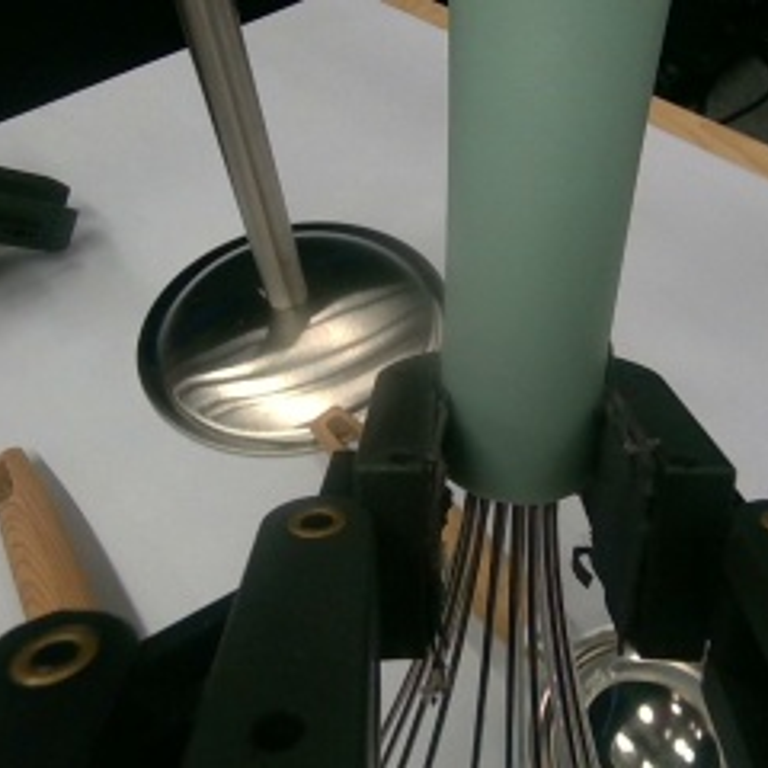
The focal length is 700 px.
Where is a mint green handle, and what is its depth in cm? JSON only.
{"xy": [552, 56], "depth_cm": 7.1}
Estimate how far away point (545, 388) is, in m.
0.087
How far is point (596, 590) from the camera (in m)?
0.248
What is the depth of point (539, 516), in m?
0.096
